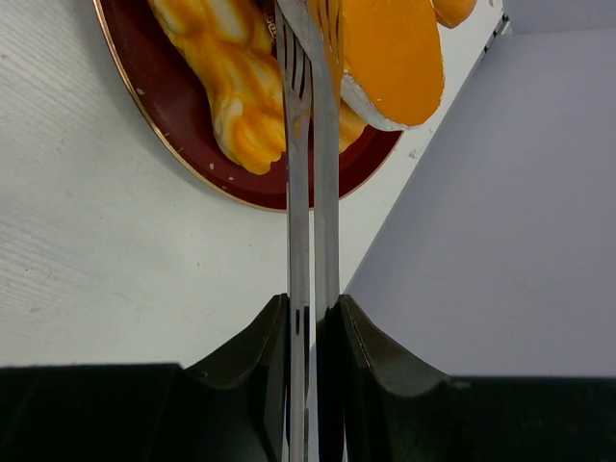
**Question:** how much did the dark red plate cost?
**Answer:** i can't tell the plate's price from a photo.

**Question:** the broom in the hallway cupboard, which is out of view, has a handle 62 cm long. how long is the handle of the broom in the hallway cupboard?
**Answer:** the broom's handle is 62 cm long.

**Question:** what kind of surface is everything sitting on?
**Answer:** a pale, wood-grain tabletop

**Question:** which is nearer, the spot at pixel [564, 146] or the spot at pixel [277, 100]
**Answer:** spot at pixel [277, 100]

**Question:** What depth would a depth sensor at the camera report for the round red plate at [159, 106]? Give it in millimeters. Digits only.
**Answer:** 229

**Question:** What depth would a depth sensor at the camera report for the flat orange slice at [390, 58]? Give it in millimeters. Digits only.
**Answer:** 223

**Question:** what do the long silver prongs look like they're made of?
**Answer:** shiny metal, by the look of it

